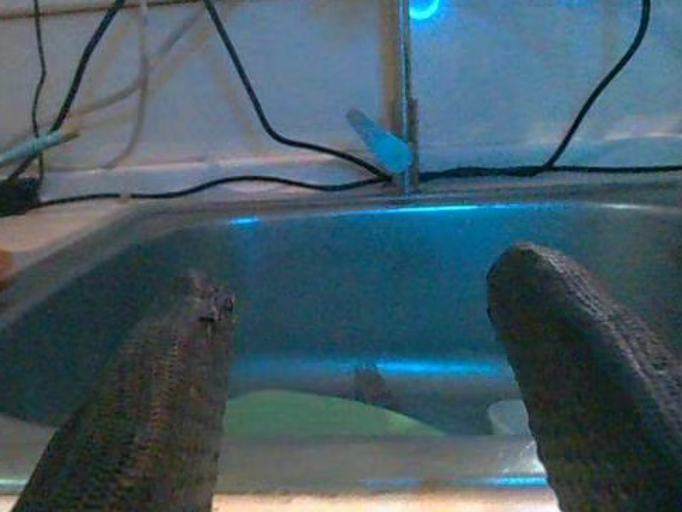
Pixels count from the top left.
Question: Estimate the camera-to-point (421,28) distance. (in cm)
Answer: 54.7 cm.

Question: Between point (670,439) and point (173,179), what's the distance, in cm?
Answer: 59.5 cm.

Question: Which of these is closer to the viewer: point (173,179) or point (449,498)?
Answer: Point (449,498).

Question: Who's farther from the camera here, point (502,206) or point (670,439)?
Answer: Point (502,206).

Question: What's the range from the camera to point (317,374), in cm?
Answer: 54.2 cm.

